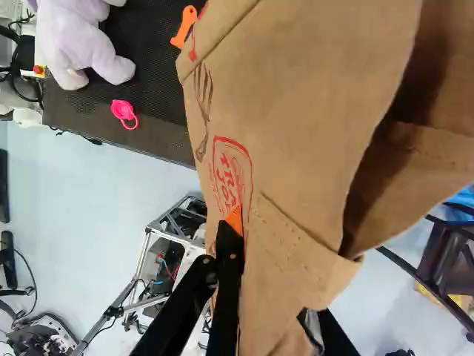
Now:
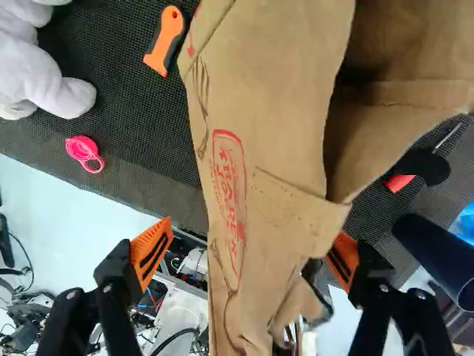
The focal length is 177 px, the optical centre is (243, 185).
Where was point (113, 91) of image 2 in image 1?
[148, 66]
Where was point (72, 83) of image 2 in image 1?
[121, 58]
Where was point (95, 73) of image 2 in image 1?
[137, 54]
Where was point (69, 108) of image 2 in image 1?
[119, 75]
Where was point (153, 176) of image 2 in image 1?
[175, 129]
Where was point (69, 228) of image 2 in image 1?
[76, 236]
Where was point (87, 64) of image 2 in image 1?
[129, 49]
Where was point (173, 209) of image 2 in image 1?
[191, 155]
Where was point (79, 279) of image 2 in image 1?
[84, 293]
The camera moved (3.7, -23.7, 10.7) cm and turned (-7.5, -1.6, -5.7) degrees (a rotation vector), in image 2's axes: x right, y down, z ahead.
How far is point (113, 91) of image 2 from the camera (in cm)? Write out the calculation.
Same point in image 1: (148, 66)
Lens distortion: small
With the camera's turn undone = (148, 66) rotated by (7.5, 1.6, 5.7) degrees = (159, 21)
Disparity in y = 21 - 91 = -70 px
Pixels from centre = 21 - 185 = -164 px
Depth = (focal length * move down - pixels from centre * move ahead) / disparity = (177 * (-23.7) - (-164) * 10.7) / (-70) = (-4194.9 - (-1754.8)) / (-70) = -2440.1 / (-70) = 34.9 cm
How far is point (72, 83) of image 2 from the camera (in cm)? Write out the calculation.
Same point in image 1: (121, 58)
Lens distortion: too large to triangulate
Depth by eye: about 30.8 cm
